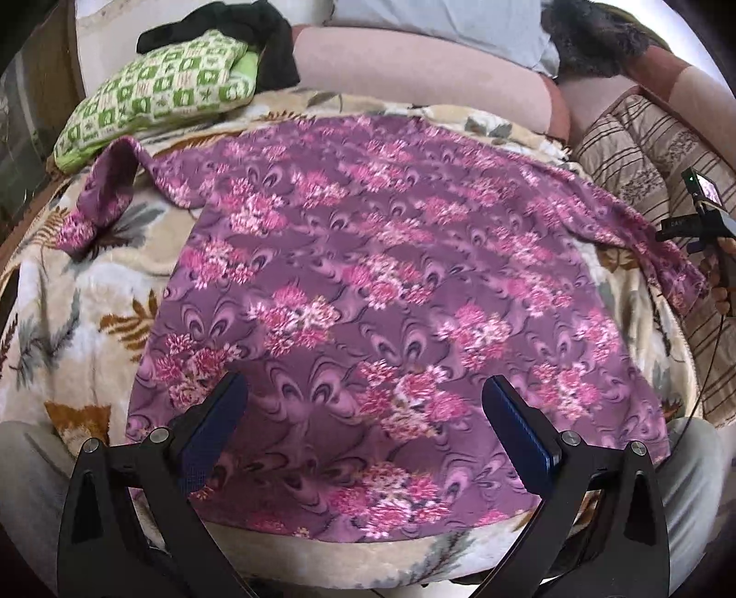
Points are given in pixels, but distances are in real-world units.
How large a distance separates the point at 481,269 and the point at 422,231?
7.3cm

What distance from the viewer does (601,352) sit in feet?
0.675

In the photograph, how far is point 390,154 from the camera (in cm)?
36.2

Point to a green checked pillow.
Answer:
(161, 92)

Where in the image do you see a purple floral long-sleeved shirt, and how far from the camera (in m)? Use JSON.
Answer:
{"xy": [391, 285], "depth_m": 0.233}

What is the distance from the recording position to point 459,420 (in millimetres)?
174

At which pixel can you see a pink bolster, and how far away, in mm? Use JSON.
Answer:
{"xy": [414, 64], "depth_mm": 444}

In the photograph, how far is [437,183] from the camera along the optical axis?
34.2cm

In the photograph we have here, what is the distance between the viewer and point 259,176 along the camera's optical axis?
26.5 centimetres

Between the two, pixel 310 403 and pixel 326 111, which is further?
pixel 326 111

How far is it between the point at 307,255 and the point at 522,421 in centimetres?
20.9

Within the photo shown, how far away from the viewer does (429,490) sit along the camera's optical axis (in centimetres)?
14.5

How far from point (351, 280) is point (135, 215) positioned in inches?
12.13

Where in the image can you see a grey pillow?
(437,14)

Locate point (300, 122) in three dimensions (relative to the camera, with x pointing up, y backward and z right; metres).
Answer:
(0.301, -0.398, -0.107)

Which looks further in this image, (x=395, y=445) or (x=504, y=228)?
(x=504, y=228)

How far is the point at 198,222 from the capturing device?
22.7 centimetres

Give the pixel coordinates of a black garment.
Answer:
[239,27]

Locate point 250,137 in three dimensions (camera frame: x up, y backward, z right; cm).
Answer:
(26.7, -37.8, -18.5)

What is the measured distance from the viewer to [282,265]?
0.231 m

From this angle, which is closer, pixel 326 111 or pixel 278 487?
pixel 278 487

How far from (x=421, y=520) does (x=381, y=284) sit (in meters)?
0.181

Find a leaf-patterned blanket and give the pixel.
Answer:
(83, 322)
